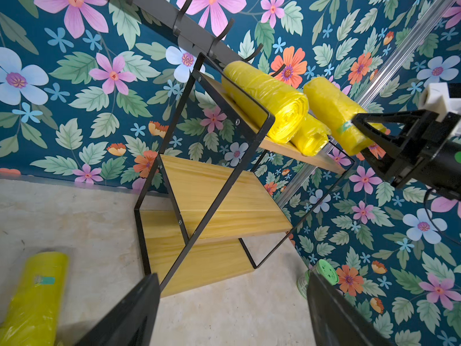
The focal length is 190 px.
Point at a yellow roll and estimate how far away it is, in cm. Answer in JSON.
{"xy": [333, 107], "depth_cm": 27.6}
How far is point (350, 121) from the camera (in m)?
0.262
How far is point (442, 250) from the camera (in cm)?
52.3
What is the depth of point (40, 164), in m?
0.419
